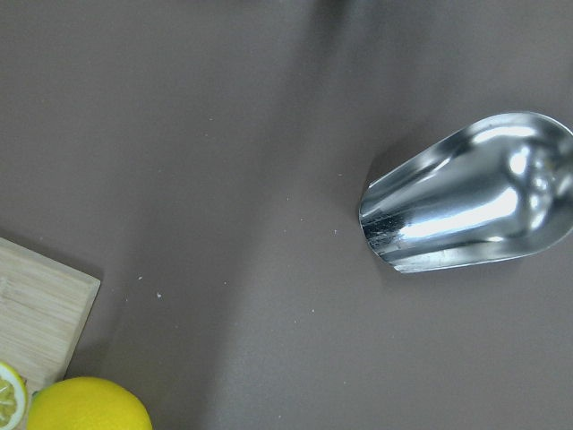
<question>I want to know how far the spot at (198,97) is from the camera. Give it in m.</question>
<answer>0.313 metres</answer>
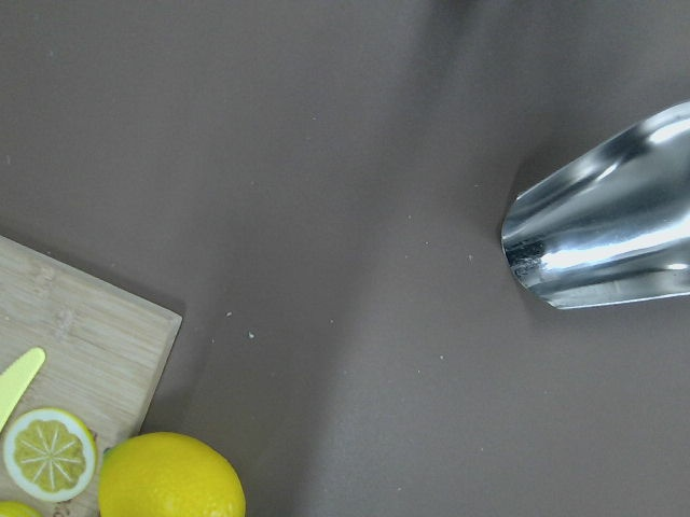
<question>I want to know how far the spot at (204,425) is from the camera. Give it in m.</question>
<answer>0.320 metres</answer>
